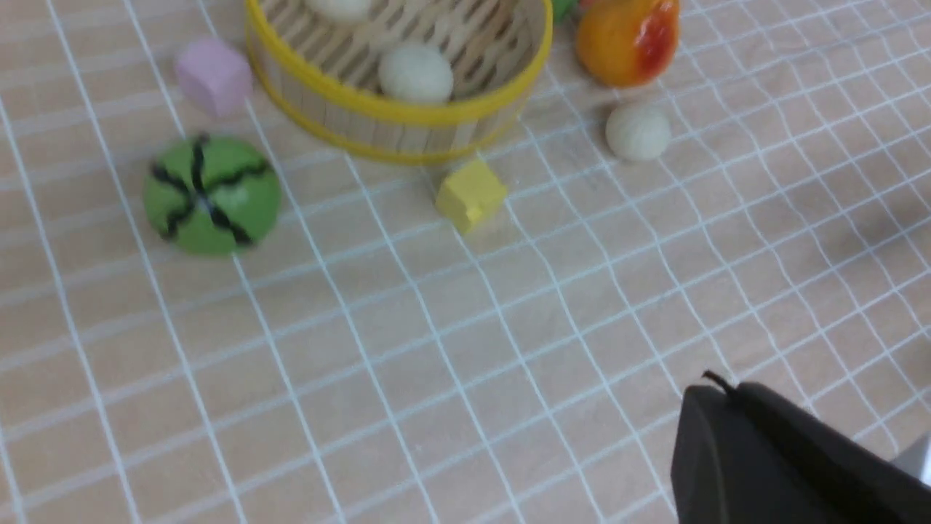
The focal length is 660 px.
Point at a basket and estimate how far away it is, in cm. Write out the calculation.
Location: (350, 121)
Endpoints: (260, 81), (534, 81)
Apparent span = 534 - 260 = 274 px
Actual span ≈ 18.7 cm
Depth = focal length · actual span / apparent span = 660 · 18.7 / 274 = 45.0 cm
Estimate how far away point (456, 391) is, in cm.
42.4
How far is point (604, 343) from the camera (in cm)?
46.9
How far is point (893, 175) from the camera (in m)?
0.627
